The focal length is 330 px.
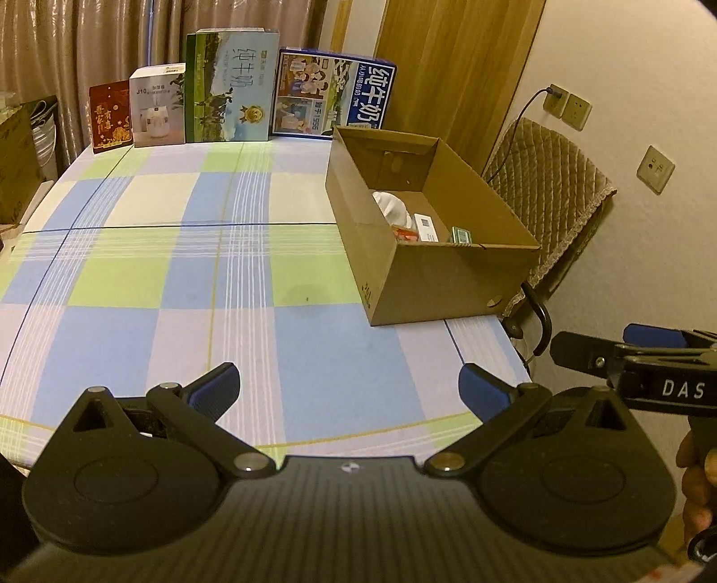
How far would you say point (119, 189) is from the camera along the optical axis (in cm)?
51.6

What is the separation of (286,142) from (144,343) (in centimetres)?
59.3

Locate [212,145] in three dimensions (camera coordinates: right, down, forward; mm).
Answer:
(-321, -324, 686)

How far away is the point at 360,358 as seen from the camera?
375 millimetres

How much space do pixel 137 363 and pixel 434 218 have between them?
1.803ft

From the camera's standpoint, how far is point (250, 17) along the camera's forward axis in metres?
1.107

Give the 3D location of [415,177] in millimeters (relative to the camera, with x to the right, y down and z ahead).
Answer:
(131, -218, 652)

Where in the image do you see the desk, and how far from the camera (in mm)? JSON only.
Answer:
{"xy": [135, 278], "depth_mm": 389}

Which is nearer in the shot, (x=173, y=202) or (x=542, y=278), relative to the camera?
(x=173, y=202)

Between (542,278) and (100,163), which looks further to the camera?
(542,278)

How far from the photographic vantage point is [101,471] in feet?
0.149

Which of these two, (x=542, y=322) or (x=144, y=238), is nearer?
(x=144, y=238)

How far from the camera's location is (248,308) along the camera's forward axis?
0.397 metres

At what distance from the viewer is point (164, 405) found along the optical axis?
78 mm

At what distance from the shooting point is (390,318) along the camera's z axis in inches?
16.02

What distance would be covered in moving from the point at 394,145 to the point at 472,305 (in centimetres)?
33.7

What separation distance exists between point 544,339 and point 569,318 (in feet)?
1.272

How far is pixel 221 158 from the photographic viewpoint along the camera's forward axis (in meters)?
0.648
